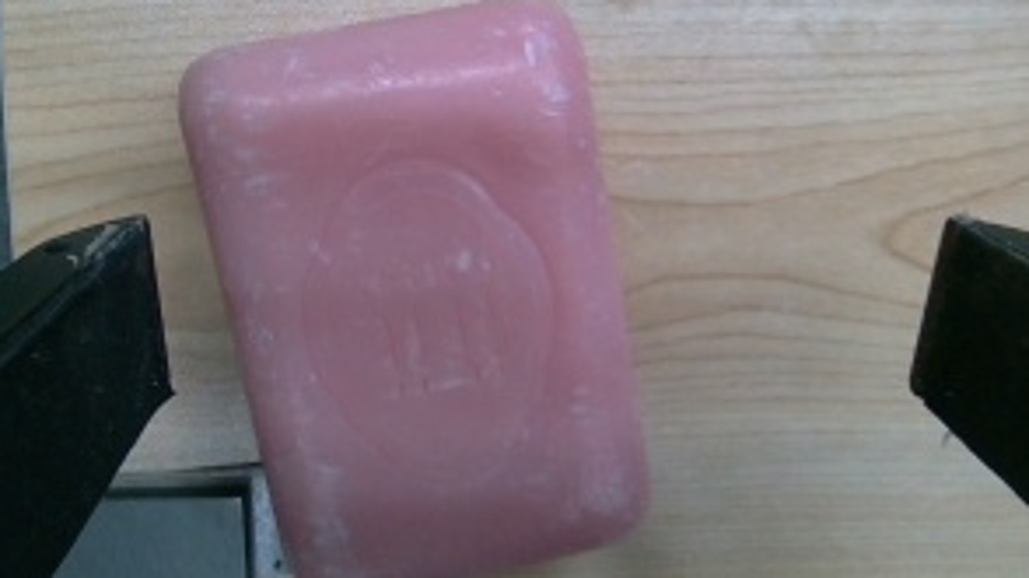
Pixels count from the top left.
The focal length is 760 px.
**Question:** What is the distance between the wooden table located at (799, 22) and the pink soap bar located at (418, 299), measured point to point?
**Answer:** roughly 8.1 cm

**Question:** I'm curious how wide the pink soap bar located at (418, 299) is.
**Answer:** Best guess: 4.9 cm.

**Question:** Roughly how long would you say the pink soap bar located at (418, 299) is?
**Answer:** That's around 7.3 cm.

